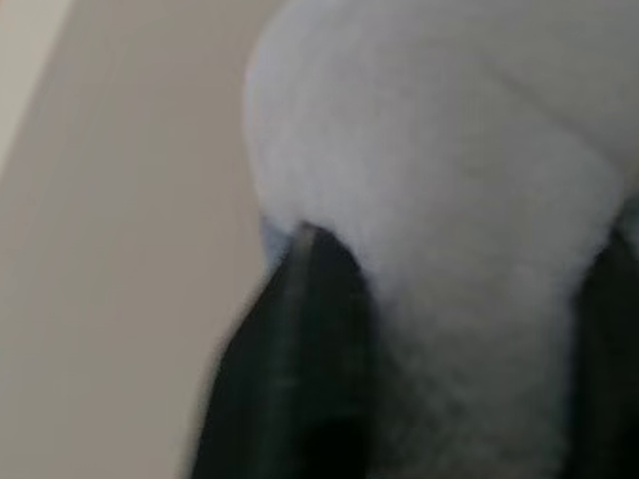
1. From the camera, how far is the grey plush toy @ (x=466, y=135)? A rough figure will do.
roughly 7 centimeters
